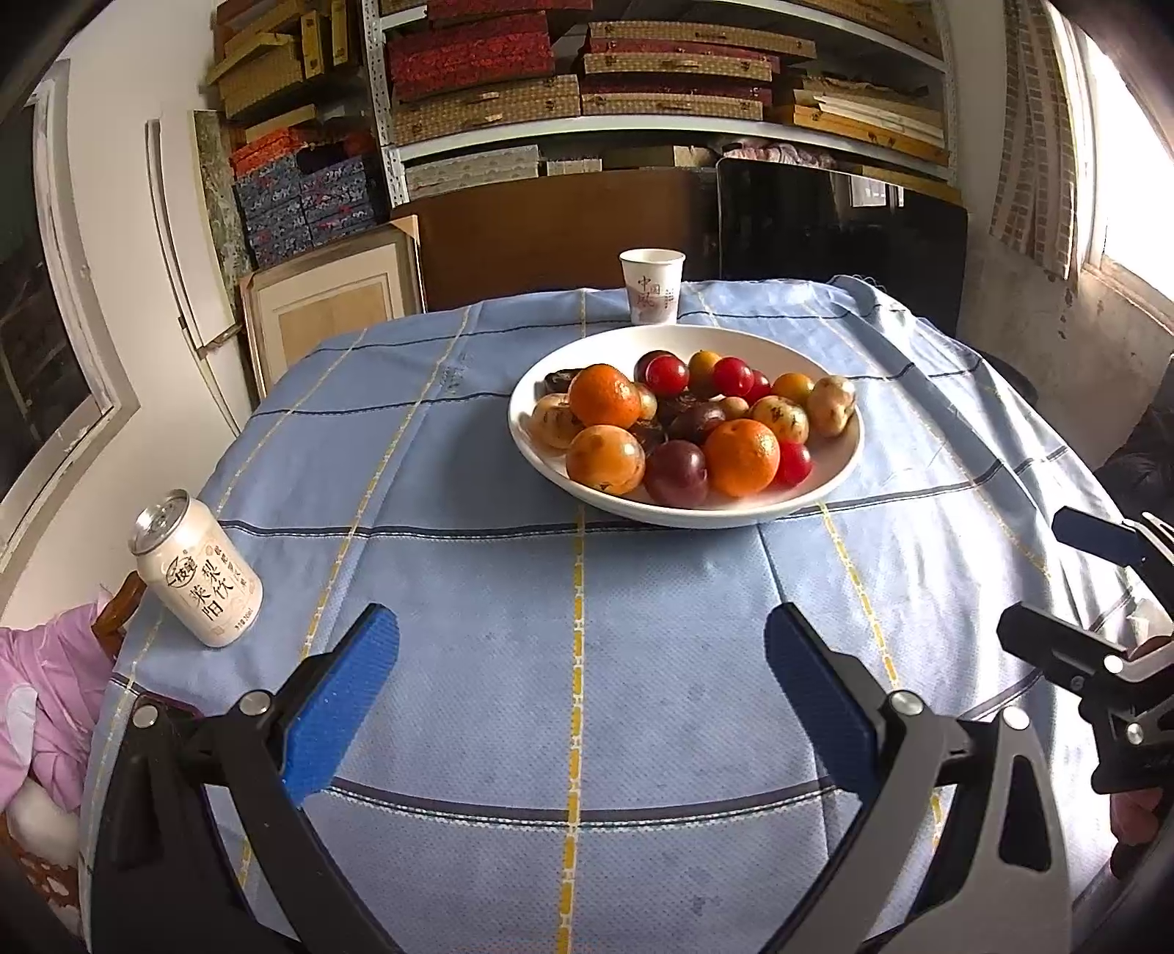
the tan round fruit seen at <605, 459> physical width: 0.042 m
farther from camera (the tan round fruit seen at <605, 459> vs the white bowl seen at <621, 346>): the white bowl
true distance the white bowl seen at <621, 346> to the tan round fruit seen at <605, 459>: 0.200 m
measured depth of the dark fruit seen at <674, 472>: 0.243 m
